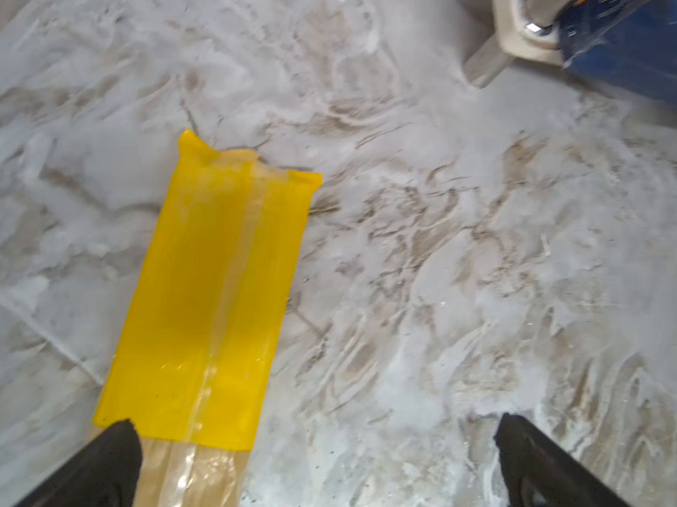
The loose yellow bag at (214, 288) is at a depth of 20.1cm.
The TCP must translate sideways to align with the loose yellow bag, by 5.9cm left.
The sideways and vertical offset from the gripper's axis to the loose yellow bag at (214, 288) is 5.9cm left and 2.9cm down.
